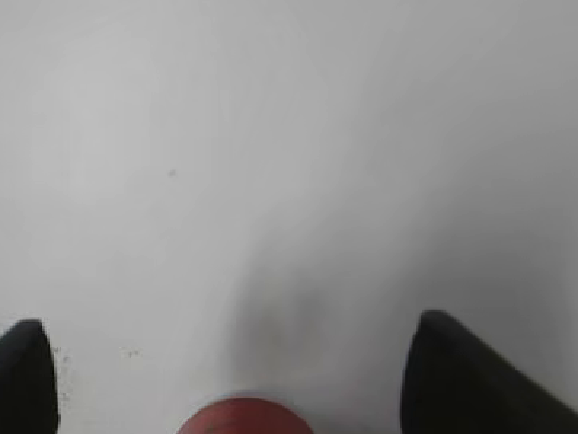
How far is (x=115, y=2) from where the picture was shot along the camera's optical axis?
8.34 inches

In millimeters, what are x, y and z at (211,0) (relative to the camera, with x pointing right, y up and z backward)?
(-23, 64, -213)

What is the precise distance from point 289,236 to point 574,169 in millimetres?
87

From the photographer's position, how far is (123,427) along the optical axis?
8.77 inches

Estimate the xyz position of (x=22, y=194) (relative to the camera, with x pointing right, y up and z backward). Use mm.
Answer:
(-82, 7, -216)

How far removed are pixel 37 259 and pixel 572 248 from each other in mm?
163

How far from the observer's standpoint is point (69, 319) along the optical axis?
0.219 meters

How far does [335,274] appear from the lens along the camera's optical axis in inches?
8.69

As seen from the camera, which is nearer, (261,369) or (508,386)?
(508,386)

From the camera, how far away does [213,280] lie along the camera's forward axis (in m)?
0.220

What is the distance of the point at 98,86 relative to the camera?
21.4 cm

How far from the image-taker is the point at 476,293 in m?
0.222

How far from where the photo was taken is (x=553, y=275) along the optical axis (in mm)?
222

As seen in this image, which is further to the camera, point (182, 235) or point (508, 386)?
point (182, 235)

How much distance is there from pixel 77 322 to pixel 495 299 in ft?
0.423

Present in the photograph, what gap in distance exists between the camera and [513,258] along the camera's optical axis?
22.2 centimetres

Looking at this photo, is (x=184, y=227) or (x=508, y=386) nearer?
(x=508, y=386)

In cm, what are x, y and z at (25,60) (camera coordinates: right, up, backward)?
(-8.0, 4.7, -21.2)

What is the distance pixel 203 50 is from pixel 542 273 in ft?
0.401

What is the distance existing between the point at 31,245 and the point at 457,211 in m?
0.131

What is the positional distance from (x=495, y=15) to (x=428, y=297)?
0.281ft
